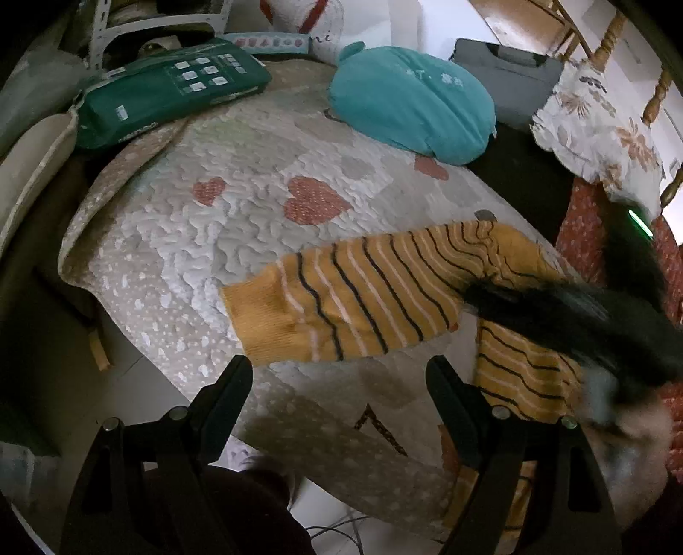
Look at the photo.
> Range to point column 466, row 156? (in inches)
Roughly 19.4in
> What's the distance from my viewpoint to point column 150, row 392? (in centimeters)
Roughly 46.6cm
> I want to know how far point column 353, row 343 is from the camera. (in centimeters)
Roughly 22.3cm
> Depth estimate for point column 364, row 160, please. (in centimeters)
Roughly 41.8cm
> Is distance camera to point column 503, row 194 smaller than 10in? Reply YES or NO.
NO
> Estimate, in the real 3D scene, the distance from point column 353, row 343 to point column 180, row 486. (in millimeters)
Roughly 188mm
